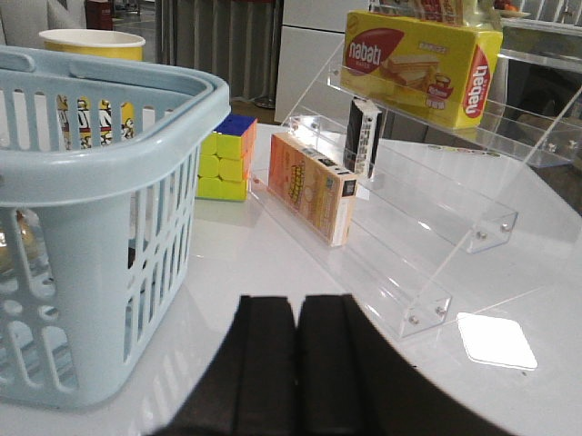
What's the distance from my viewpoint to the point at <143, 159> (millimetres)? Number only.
204

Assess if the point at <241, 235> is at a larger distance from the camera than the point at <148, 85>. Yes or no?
Yes

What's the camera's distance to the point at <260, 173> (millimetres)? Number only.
592

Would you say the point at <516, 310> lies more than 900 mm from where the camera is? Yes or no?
No

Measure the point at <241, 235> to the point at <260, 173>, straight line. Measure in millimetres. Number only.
115

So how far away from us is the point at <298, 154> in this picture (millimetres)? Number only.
520

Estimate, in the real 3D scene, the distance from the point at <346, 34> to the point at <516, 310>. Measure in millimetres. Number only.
365

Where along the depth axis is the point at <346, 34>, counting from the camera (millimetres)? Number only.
554

